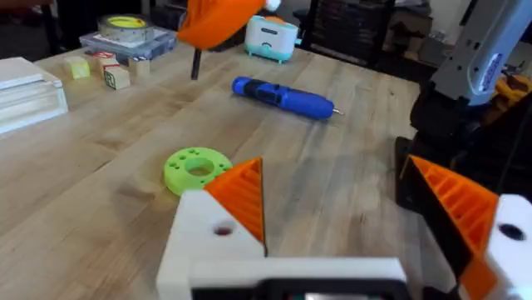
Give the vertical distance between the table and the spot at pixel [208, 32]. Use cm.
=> Its height is 22.6 cm.
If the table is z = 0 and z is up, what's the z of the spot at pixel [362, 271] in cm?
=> It's 21.0 cm up.
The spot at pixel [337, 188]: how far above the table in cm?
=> Its height is 0.0 cm.
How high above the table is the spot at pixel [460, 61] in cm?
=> It's 18.9 cm up.
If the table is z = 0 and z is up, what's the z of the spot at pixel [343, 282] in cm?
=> Its height is 20.9 cm.
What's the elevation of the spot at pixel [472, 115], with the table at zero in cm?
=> Its height is 12.9 cm.
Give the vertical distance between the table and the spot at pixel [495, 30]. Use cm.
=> It's 23.4 cm up.
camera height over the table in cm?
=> It's 27.9 cm up.
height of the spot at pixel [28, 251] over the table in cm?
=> It's 0.0 cm up.
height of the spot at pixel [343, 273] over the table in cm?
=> It's 20.9 cm up.
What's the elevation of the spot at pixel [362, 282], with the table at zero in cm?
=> Its height is 21.0 cm.
